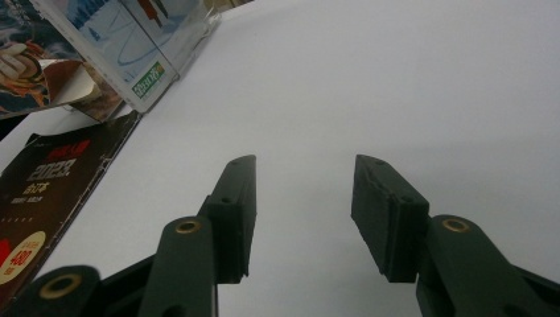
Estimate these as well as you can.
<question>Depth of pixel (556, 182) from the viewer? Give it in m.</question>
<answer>Pixel (556, 182) sits 0.114 m from the camera.</answer>
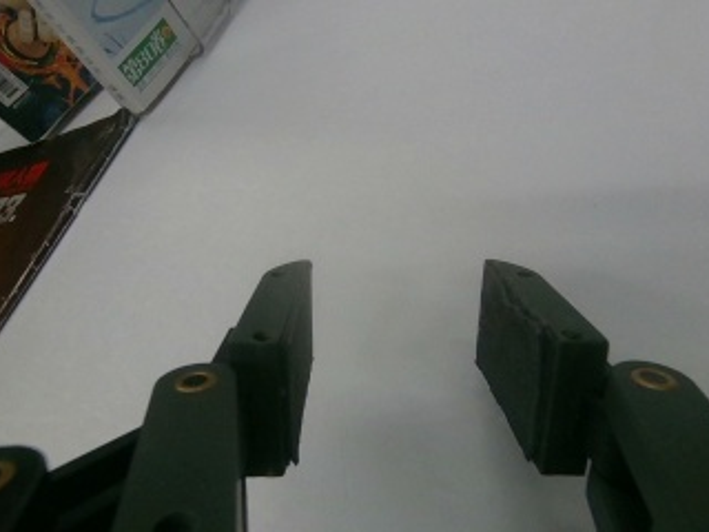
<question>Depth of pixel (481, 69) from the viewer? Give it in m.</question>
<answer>Pixel (481, 69) sits 0.183 m from the camera.</answer>
